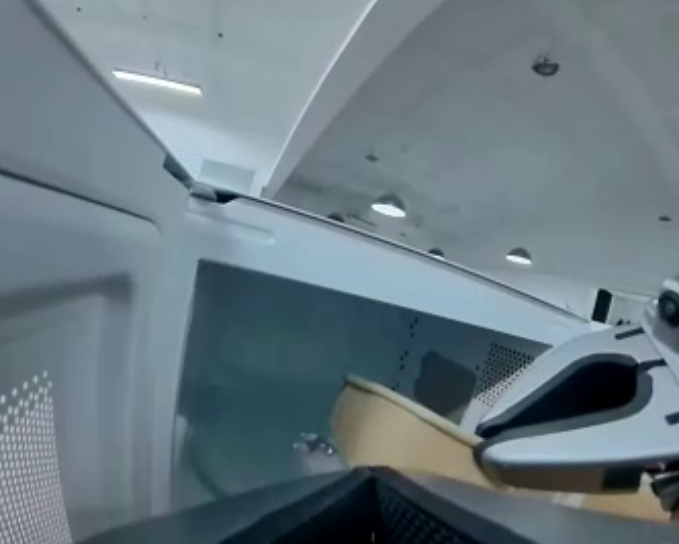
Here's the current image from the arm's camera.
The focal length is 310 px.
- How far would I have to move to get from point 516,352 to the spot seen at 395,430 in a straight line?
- Approximately 19.4 cm.
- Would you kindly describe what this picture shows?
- A tilted view shows an open microwave with a robot gripper holding a beige container at its opening, beneath a pale ceiling with several lights.
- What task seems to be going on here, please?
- A robot gripper seems to be putting a container into a microwave or taking it out.
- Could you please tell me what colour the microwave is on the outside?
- White or light grey.
